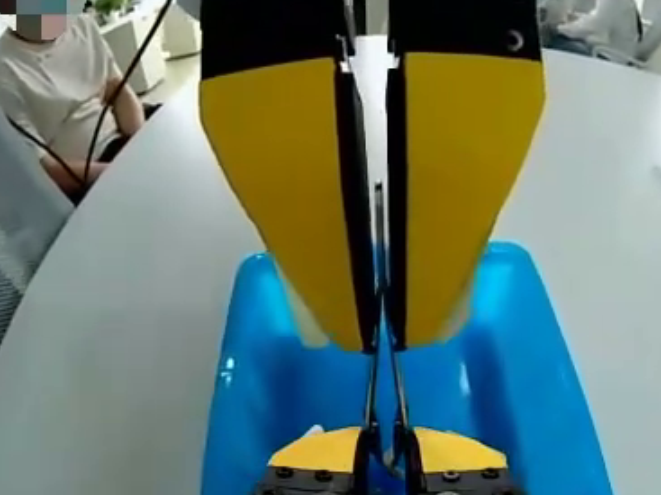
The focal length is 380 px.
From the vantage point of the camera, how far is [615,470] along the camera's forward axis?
11.2 cm

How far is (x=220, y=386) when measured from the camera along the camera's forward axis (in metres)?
0.117

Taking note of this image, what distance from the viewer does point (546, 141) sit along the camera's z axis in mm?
313

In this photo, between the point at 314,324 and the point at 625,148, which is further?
the point at 625,148

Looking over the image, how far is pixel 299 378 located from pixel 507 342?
0.095 meters

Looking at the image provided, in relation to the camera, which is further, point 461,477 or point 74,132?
point 74,132

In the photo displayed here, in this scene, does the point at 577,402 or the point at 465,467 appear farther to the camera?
the point at 577,402

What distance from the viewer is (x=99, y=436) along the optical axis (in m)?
0.153

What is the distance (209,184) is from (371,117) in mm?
169

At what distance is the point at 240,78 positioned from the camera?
5.0 centimetres

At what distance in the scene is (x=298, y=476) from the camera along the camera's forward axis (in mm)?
77

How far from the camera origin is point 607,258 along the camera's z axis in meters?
0.202

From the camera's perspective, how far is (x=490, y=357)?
161mm

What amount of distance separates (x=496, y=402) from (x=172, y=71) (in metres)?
4.083

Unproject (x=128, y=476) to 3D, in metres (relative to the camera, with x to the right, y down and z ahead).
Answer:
(-0.100, 0.104, 0.138)

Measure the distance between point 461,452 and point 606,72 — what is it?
0.733 meters

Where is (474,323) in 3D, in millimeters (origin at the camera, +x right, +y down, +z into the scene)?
(69, 37, 173)
